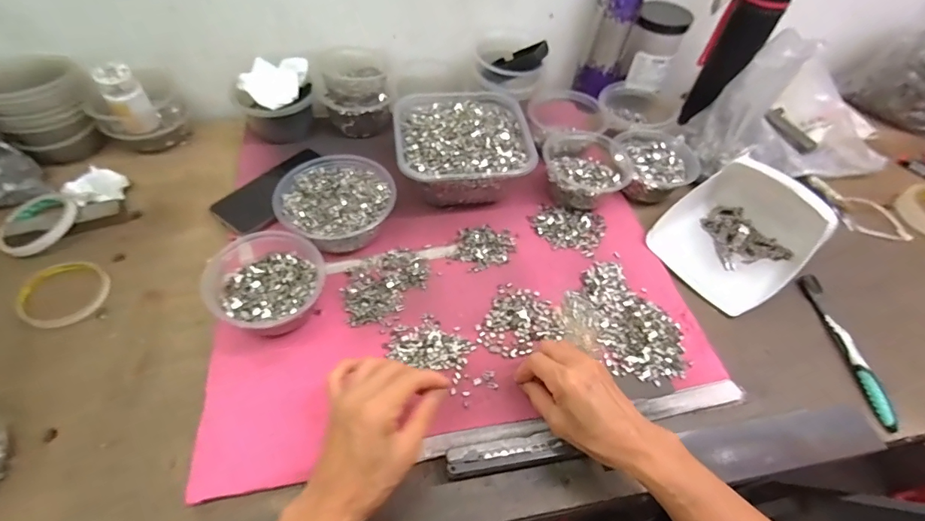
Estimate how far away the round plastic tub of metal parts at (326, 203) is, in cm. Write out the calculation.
Edges: (272, 203), (395, 203)
Actual size across the view ~ 15.1 cm
Size in the image = 395 - 272 = 123 px
Focal length ~ 440 px
Depth = focal length * actual size / size in the image = 440 * 15.1 / 123 = 54.0 cm
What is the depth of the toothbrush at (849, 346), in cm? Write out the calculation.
Edges: (804, 274), (897, 432)
Actual size across the view ~ 20.7 cm
Size in the image = sqrt((897 - 804)**2 + (432 - 274)**2) = 183 px
Depth = focal length * actual size / size in the image = 440 * 20.7 / 183 = 49.8 cm
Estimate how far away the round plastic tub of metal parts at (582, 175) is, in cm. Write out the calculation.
Edges: (546, 170), (633, 170)
Actual size across the view ~ 12.0 cm
Size in the image = 633 - 546 = 87 px
Depth = focal length * actual size / size in the image = 440 * 12.0 / 87 = 60.7 cm
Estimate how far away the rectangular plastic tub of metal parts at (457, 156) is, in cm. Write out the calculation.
Edges: (394, 149), (536, 149)
Actual size across the view ~ 19.3 cm
Size in the image = 536 - 394 = 142 px
Depth = focal length * actual size / size in the image = 440 * 19.3 / 142 = 59.8 cm
